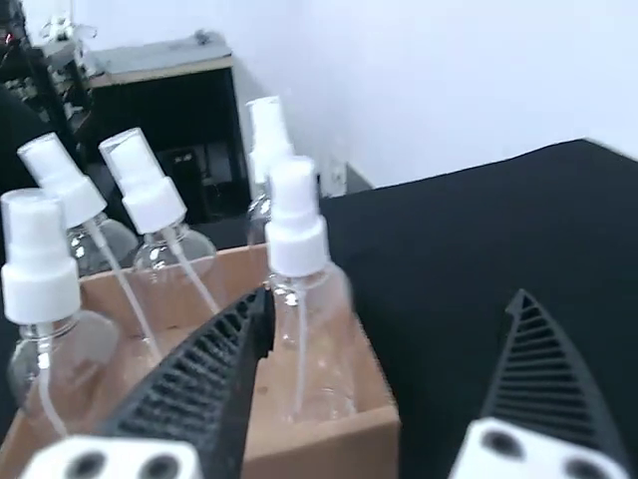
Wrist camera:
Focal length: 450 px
Query: Estimate the distance from the camera to the white wall at pixel (449, 81).
[A] 451 mm [B] 731 mm
Result: [B] 731 mm
Query: distance the white wall at pixel (449, 81) and the dark cabinet at pixel (190, 120)
[A] 752 mm [B] 1242 mm [C] 456 mm [D] 2050 mm
Result: [B] 1242 mm
Query: Say whether the dark cabinet at pixel (190, 120) is located less than 4000 mm from the camera that shot this.
[A] No [B] Yes
Result: [B] Yes
Query: Looking at this photo, what's the depth of the point at (223, 111)?
[A] 700 mm [B] 1110 mm [C] 1760 mm [D] 2792 mm
Result: [C] 1760 mm
Query: how far is it the point at (223, 111) to the point at (545, 57)
[A] 3017 mm [B] 2051 mm [C] 1395 mm [D] 4438 mm
Result: [C] 1395 mm
Query: Using depth, how far is the point at (172, 403) from the point at (585, 185)?
[A] 2096 mm [B] 977 mm [C] 4499 mm [D] 455 mm
Result: [D] 455 mm
Query: Give me the depth of the point at (545, 57).
[A] 315 mm [B] 543 mm
Result: [B] 543 mm
Query: Can you tell how far the point at (585, 185) is from the camera?
[A] 67 mm [B] 124 mm [C] 432 mm [D] 232 mm
Result: [C] 432 mm
